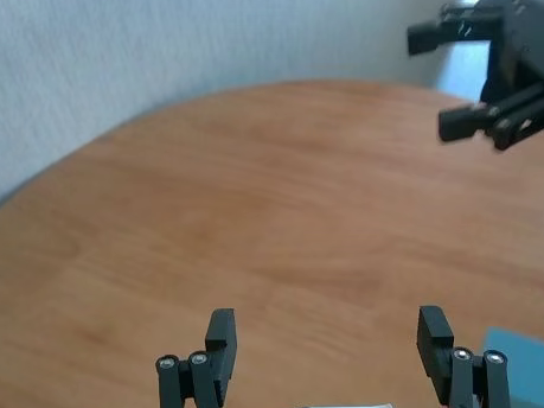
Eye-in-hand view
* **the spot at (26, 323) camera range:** 348 millimeters
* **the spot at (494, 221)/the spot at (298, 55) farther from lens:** The spot at (298, 55)
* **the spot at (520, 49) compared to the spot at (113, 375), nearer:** The spot at (520, 49)
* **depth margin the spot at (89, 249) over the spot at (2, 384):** 82 millimeters
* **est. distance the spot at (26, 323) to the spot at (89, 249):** 73 millimeters
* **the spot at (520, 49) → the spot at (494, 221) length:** 167 millimeters
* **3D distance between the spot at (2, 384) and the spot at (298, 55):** 596 millimeters
